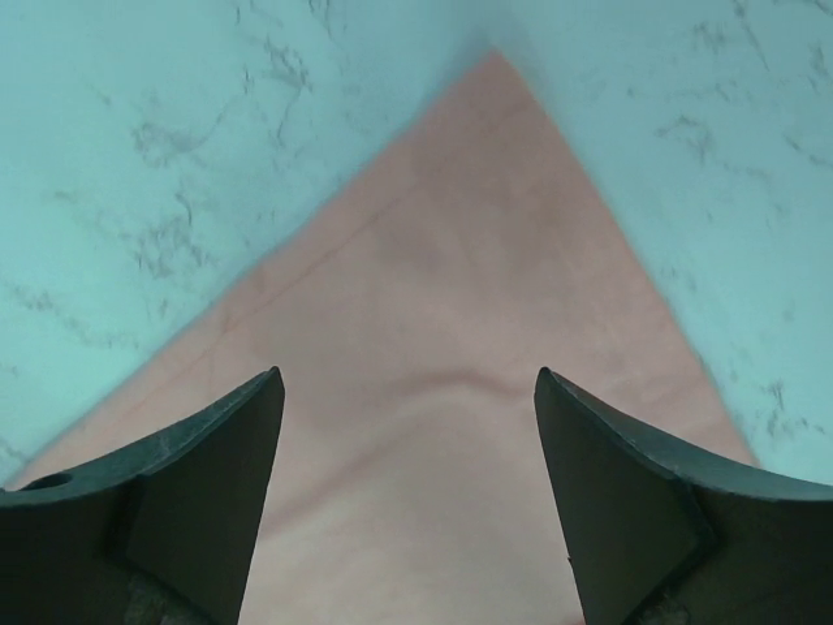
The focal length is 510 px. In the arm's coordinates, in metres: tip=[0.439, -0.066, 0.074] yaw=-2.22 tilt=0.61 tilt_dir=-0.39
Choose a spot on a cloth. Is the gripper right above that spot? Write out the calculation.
Cloth: pixel (470, 266)
Going straight down, the gripper lands at: (437, 318)
Gap right in the picture ≈ 0.013 m
Gap up in the picture ≈ 0.022 m
Picture right, in the arm's axes = (cos(yaw), sin(yaw)) = (cos(-2.22), sin(-2.22)) = (-0.605, -0.797)
Picture up, in the arm's axes = (-sin(yaw), cos(yaw)) = (0.797, -0.605)
Move = gap right × picture right + gap up × picture up = 0.013 × (-0.605, -0.797) + 0.022 × (0.797, -0.605) = (0.010, -0.024) m
Goal = tip + move = (0.439, -0.066) + (0.010, -0.024) = (0.449, -0.090) m
Length of the move = √(0.010² + (-0.024)²) = 0.026 m
Lined up (within 0.02 m)? 0.026 ≥ 0.02, so no
